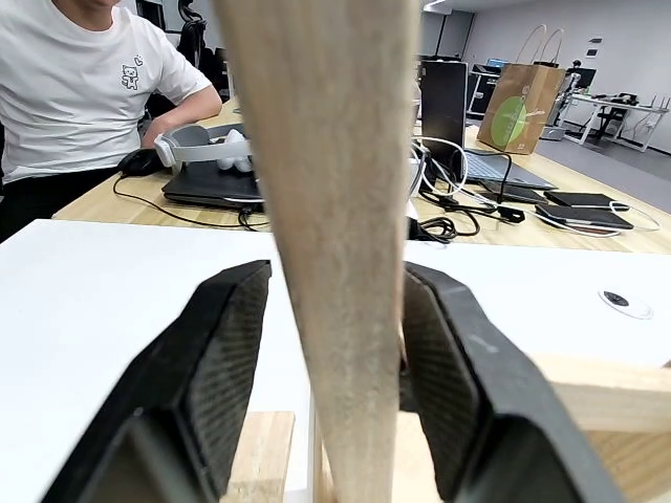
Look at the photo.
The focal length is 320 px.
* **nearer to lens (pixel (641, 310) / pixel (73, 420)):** Pixel (73, 420).
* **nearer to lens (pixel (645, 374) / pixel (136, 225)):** Pixel (645, 374).
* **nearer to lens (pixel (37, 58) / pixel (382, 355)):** Pixel (382, 355).
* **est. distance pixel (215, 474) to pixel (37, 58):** 1.089 m.
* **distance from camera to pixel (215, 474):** 0.062 m.
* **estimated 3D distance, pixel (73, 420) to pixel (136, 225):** 0.304 m.
